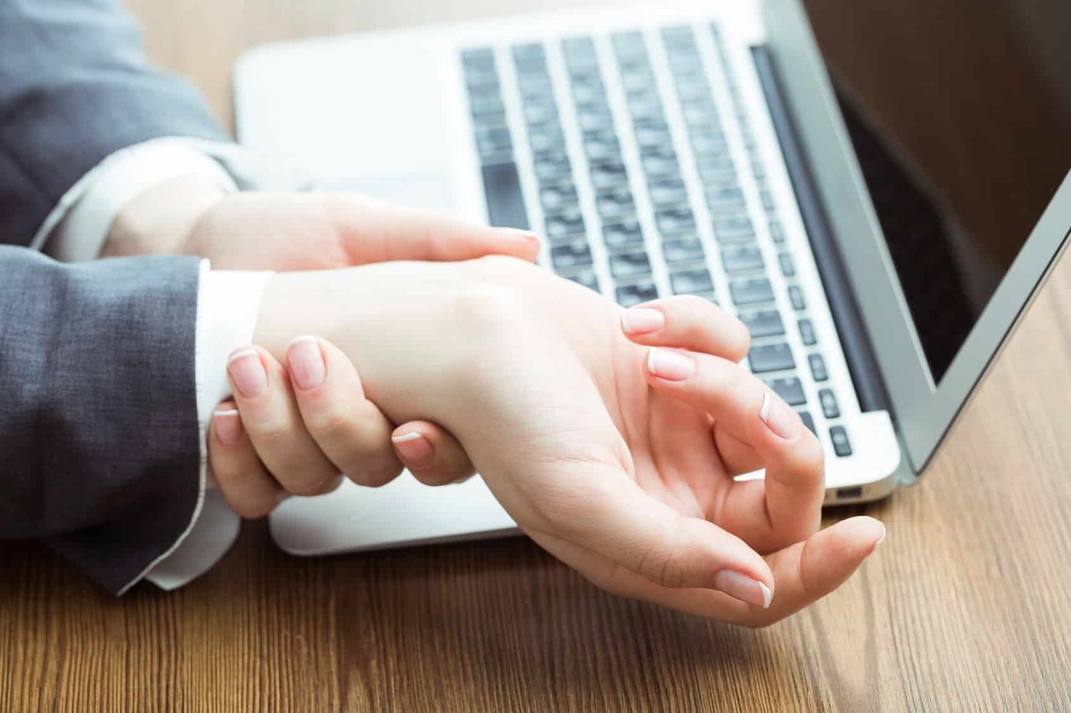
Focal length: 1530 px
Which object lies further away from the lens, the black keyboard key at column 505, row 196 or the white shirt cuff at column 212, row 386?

black keyboard key

